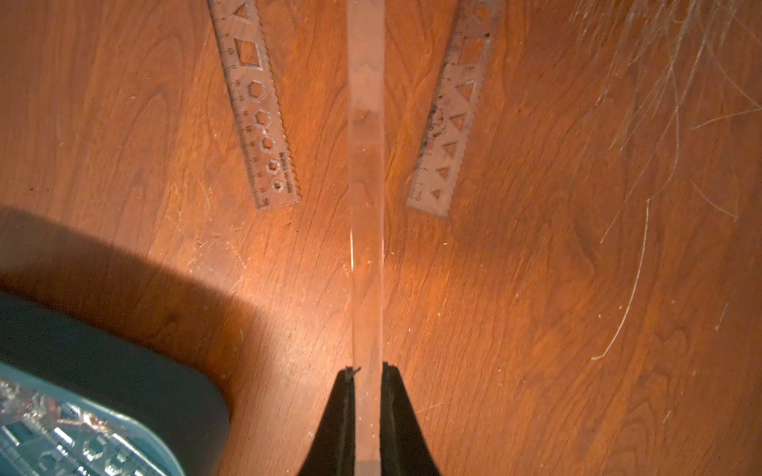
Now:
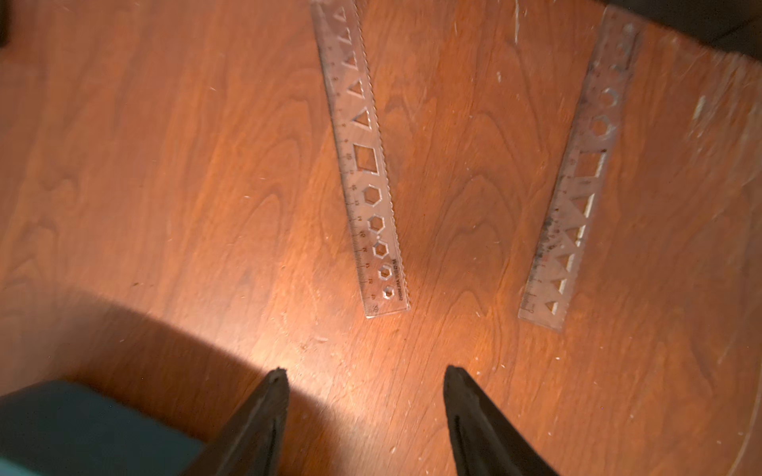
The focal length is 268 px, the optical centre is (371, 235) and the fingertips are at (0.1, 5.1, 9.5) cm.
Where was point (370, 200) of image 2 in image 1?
[254, 94]
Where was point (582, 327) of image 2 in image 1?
[468, 213]
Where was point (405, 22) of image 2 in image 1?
out of view
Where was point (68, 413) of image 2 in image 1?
out of view
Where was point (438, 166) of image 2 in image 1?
[322, 58]
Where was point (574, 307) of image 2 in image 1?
[460, 194]
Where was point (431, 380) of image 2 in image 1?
[324, 269]
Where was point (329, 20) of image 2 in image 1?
out of view
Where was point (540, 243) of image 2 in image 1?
[425, 132]
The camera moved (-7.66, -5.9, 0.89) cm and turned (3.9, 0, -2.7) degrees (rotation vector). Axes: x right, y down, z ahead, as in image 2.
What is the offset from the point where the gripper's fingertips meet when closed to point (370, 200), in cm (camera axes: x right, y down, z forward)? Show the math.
Same point in image 1: (254, 94)
Lens distortion: small
Corrected for the turn = (254, 94) rotated by (-3.9, 0, 2.7) degrees = (264, 111)
Disparity in x = 264 − 370 = -106 px
Pixels from centre = 264 − 371 = -107 px
Depth = (focal length × move right − pixels from centre × move ahead) / disparity = (268 × (-7.66) − (-107) × 0.89) / (-106) = (-2052.88 − (-95.23)) / (-106) = -1957.65 / (-106) = 18.5 cm
Right of the camera = (x − centre x) × depth / focal length = (370 − 371) × 18.5 / 268 = -0.1 cm
Down from the camera = (y − centre y) × depth / focal length = (200 − 235) × 18.5 / 268 = -2.4 cm
Offset = (right, down, depth) − fingertips = (-0.1, -2.4, 18.5) − (0.1, 5.1, 9.5) = (-0.2, -7.5, 9.0) cm
Between the fingers? no
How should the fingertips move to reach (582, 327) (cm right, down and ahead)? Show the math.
Same point in image 1: (468, 213)
Lens distortion: small
Corrected for the turn = (468, 213) rotated by (-3.9, 0, 2.7) degrees = (468, 236)
Disparity in x = 468 − 582 = -114 px
Pixels from centre = 468 − 371 = 97 px
Depth = (focal length × move right − pixels from centre × move ahead) / disparity = (268 × (-7.66) − 97 × 0.89) / (-114) = (-2052.88 − 86.33) / (-114) = -2139.21 / (-114) = 18.8 cm
Right of the camera ≈ 14.9 cm
Down from the camera ≈ 6.1 cm
Offset = (right, down, depth) − fingertips = (14.9, 6.1, 18.8) − (0.1, 5.1, 9.5) = (14.8, 1.0, 9.3) cm
Between the fingers? no
